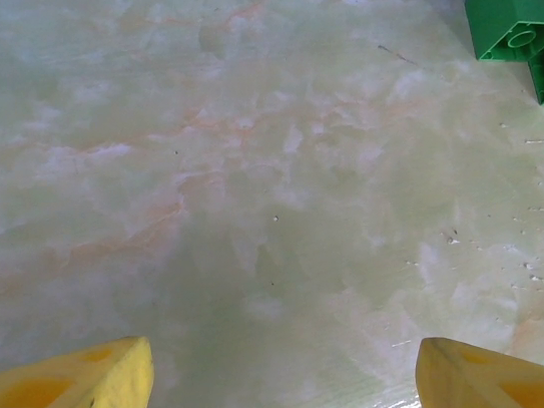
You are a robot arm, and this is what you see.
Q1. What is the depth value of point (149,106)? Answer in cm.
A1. 18 centimeters

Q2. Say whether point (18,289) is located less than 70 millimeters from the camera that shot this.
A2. no

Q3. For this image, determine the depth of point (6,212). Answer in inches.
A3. 6 inches

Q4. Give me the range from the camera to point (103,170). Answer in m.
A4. 0.17 meters

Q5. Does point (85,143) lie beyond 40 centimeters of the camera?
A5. no

